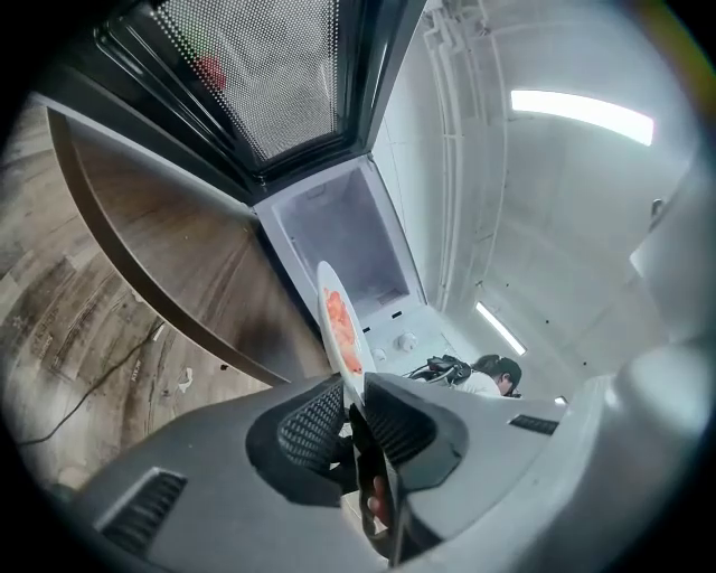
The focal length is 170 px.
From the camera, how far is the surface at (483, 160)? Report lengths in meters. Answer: Approx. 1.743 metres
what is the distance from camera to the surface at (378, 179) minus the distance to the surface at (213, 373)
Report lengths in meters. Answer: Approx. -0.385 metres
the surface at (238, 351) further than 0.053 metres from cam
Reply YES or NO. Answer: YES
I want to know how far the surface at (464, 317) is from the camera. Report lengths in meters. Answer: Approx. 3.613 metres
